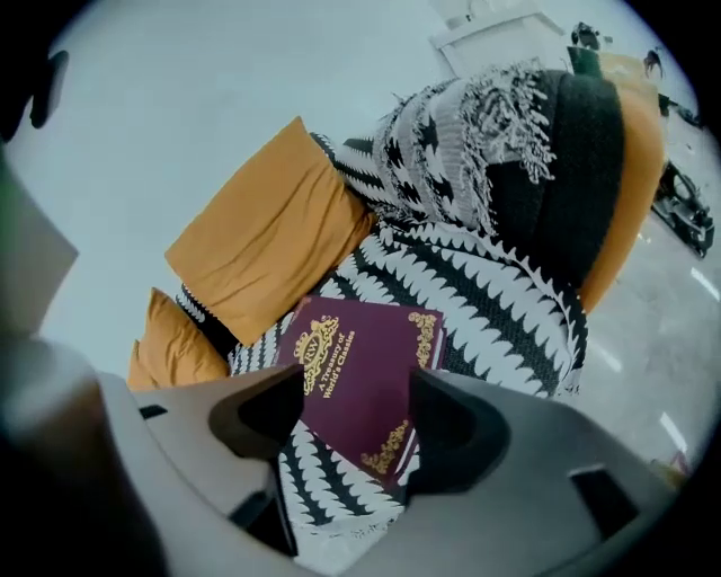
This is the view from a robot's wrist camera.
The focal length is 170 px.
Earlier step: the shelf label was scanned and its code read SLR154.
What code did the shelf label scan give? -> The shelf label's code was SLR154.
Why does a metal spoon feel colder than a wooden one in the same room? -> Metal conducts heat away from your hand faster than wood does.
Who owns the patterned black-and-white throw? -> I can't tell who owns it from the photo.
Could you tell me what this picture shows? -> A wide-angle view past a gripper's jaws shows a hardcover item lying on a black-and-white patterned throw, with orange cushions and a dark seat or sofa arm nearby.
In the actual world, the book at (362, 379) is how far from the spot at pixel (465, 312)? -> About 5 in
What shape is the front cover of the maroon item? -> It is rectangular.
